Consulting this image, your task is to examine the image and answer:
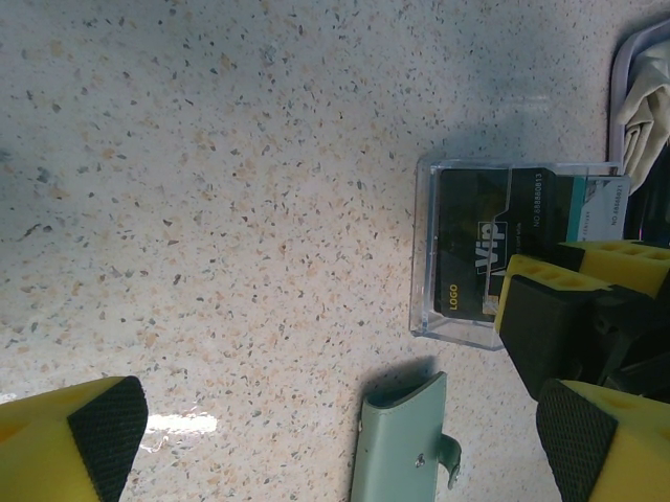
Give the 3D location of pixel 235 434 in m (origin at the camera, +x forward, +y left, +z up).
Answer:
(0.183, 0.045, -0.083)

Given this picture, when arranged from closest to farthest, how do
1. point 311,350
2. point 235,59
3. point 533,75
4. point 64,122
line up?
point 64,122 → point 235,59 → point 311,350 → point 533,75

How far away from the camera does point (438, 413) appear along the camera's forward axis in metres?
0.26

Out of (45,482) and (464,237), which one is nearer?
(45,482)

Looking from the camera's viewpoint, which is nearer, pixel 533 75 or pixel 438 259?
pixel 438 259

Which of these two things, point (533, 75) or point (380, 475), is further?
point (533, 75)

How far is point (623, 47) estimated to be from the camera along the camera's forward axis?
1.184 feet

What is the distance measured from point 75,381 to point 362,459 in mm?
154

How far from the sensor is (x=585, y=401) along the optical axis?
0.249 feet

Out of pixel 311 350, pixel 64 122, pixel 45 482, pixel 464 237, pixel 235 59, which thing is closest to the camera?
pixel 45 482

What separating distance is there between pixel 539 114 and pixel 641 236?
24.9 cm

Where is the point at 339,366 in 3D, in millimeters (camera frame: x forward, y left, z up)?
(217, -3, -62)

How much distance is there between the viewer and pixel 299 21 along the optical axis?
16.7cm

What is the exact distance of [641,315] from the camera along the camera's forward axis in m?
0.14

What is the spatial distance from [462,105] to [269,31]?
0.13m

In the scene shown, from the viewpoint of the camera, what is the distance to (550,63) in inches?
11.72

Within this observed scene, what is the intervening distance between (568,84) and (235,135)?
292 millimetres

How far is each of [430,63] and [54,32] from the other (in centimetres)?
17.2

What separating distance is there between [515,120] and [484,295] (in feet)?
0.44

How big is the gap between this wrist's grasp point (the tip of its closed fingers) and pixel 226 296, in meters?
0.09

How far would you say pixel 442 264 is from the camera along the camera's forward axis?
23.8 cm

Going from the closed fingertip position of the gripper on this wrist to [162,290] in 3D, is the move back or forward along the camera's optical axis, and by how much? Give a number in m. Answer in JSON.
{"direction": "forward", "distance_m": 0.059}

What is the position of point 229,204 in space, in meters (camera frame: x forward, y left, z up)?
(0.162, 0.042, 0.018)

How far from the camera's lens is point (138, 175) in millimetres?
139

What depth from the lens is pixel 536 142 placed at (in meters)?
0.31

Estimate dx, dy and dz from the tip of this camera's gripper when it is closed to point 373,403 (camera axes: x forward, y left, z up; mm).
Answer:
(135, -20, -51)

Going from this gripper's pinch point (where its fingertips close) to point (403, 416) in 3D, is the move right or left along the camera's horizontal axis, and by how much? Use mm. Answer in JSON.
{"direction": "right", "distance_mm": 38}
